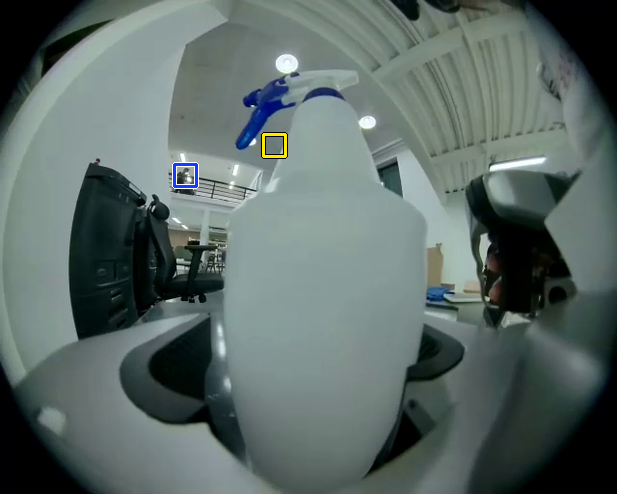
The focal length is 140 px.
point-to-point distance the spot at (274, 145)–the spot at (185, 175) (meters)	3.73
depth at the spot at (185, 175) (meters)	4.36
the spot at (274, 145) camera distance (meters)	5.04
